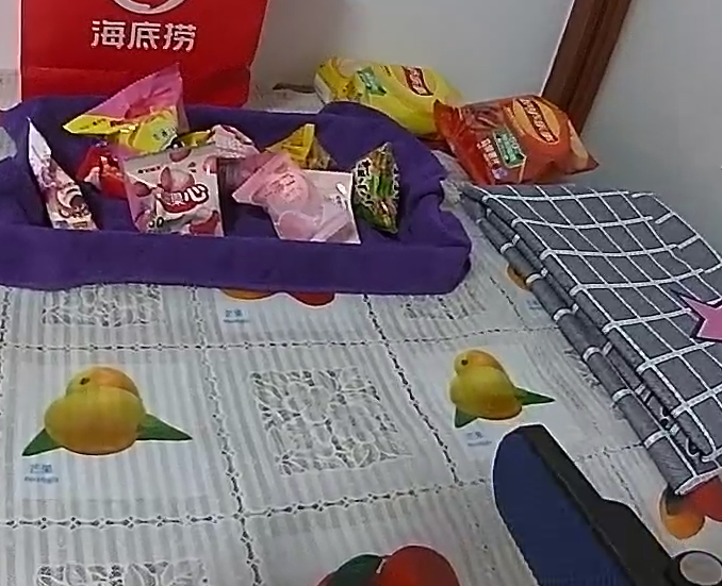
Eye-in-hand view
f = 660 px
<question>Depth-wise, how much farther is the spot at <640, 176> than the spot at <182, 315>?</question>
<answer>approx. 39.8cm</answer>
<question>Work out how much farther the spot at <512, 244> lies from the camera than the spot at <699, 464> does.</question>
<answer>approx. 15.5cm</answer>
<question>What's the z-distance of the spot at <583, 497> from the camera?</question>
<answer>approx. 9.4cm</answer>
